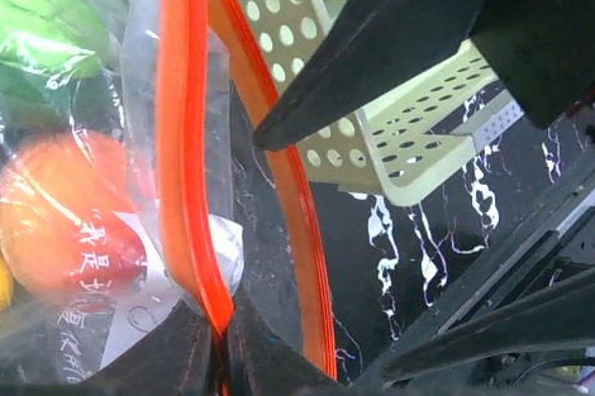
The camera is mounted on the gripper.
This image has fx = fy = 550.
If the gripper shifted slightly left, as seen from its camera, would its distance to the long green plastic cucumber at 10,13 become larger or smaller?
Smaller
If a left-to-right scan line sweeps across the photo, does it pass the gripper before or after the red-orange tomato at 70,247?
After
